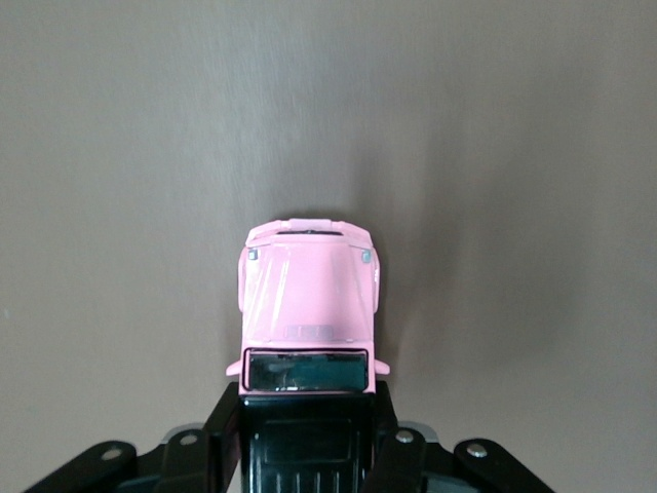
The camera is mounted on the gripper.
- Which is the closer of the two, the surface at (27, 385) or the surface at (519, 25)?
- the surface at (519, 25)
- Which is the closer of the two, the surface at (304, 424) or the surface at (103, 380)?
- the surface at (304, 424)
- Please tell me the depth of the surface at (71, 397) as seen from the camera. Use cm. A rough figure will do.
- 17 cm
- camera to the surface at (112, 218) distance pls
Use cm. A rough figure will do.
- 16 cm
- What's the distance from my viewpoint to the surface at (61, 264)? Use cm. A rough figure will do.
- 16 cm
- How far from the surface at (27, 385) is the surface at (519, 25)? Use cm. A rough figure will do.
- 25 cm
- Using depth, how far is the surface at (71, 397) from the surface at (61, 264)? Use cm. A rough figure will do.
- 6 cm
